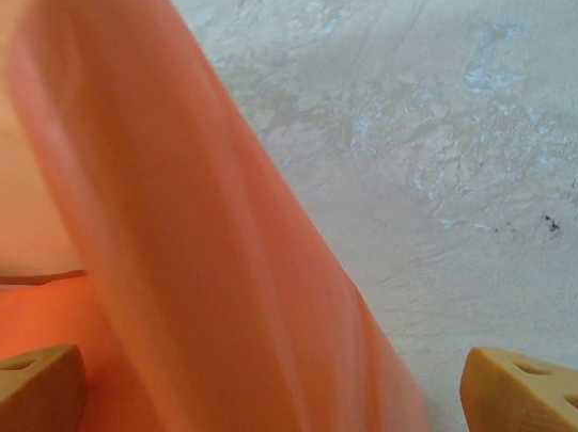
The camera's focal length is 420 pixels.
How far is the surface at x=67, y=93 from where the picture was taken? 8.4 cm
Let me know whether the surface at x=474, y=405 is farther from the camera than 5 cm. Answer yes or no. yes
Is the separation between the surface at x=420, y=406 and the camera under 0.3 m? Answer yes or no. yes
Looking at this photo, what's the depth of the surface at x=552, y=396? 7.1 cm
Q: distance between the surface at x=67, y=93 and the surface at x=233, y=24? 31.0 cm
